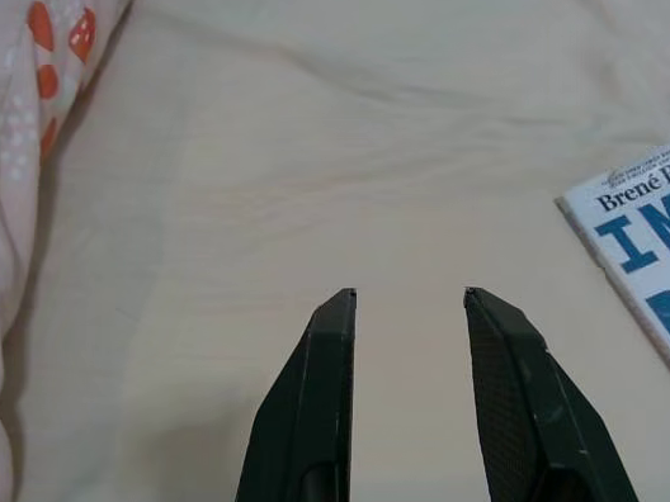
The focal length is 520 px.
The offset in depth of pixel (190, 50) relative to pixel (88, 200) is 7.2 cm.
From the lens, pixel (425, 193) is about 38.1 cm away.
The 3D distance between pixel (88, 460) and pixel (206, 36) comes to 36.2 cm.
The camera sees pixel (597, 147) at a depth of 38.8 cm.
Of the pair pixel (364, 221) and pixel (88, 460), the one farther out is pixel (364, 221).
